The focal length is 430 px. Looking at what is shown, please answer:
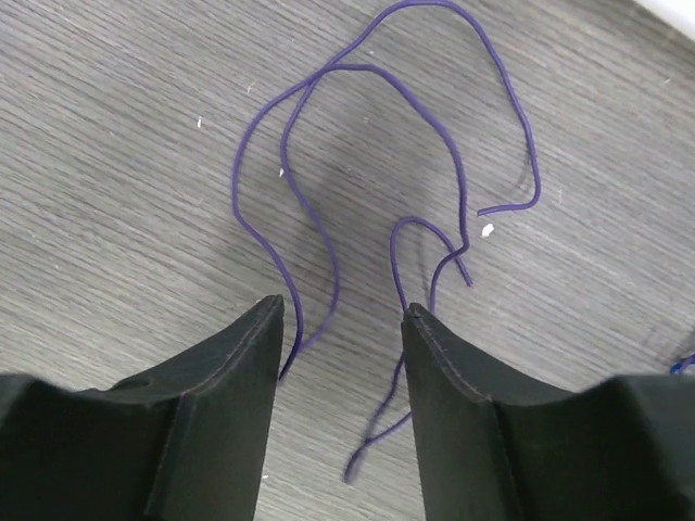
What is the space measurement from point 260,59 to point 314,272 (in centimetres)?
8.0

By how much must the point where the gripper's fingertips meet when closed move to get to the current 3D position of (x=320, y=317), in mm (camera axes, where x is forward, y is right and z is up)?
(16, -8, -4)

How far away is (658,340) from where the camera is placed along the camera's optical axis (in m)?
0.168

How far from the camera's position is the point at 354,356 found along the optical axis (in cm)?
16.8

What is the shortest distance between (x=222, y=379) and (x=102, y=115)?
124 millimetres

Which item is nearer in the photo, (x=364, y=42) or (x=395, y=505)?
(x=364, y=42)

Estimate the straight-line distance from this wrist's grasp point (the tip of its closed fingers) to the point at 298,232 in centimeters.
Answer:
3.5

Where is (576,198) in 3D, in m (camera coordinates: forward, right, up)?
(0.159, 0.086, 0.023)

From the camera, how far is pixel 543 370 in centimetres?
16.9

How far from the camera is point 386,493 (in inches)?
6.98

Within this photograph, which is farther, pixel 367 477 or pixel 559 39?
pixel 367 477

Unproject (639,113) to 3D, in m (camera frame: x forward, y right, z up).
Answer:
(0.155, 0.107, 0.054)

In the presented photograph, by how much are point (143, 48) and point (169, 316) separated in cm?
9.9

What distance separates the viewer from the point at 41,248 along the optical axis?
0.161 meters

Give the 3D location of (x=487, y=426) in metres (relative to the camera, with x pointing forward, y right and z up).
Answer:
(0.060, 0.020, -0.024)

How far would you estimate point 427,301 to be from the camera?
165 millimetres

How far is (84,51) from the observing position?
151 mm

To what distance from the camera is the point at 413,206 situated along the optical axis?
0.523 feet

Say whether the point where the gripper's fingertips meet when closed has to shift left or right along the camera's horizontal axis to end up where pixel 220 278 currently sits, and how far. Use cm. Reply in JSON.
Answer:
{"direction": "left", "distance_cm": 4.6}

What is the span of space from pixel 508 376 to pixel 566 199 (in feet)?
0.335

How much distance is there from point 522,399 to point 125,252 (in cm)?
15.0

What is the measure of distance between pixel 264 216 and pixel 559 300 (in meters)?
0.118

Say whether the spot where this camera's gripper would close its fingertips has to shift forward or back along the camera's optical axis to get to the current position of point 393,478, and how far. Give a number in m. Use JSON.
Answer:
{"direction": "forward", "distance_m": 0.027}

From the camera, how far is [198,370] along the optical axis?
8.4 centimetres
